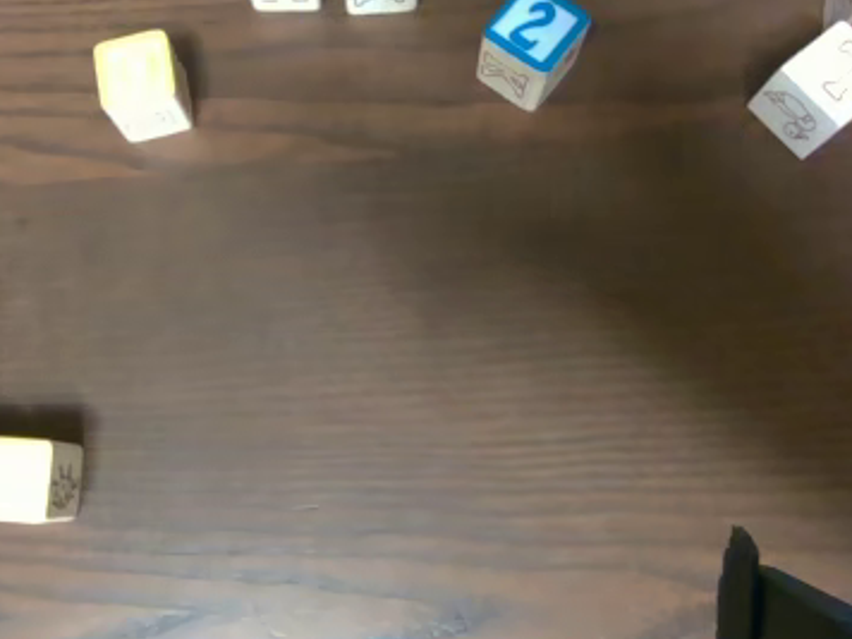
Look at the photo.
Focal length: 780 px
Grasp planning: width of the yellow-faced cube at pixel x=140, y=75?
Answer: 3.3 cm
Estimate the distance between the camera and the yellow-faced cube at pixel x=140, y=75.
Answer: 30.3 cm
